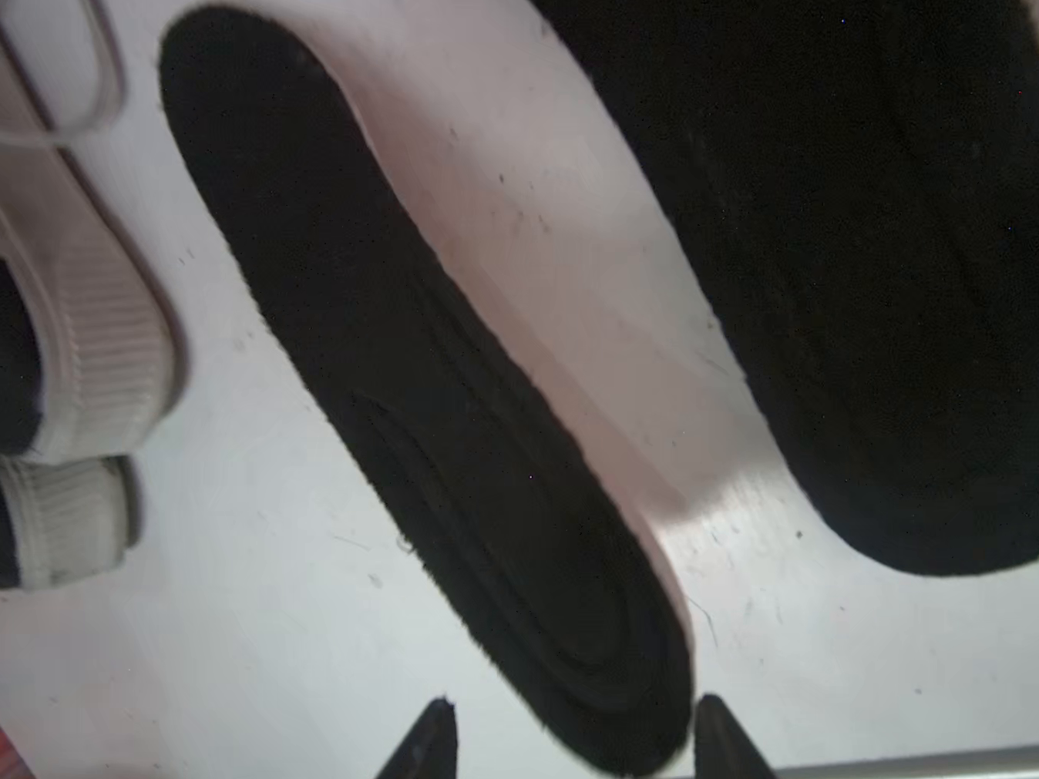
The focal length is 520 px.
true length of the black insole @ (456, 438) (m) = 0.26
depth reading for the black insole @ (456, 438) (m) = 0.16
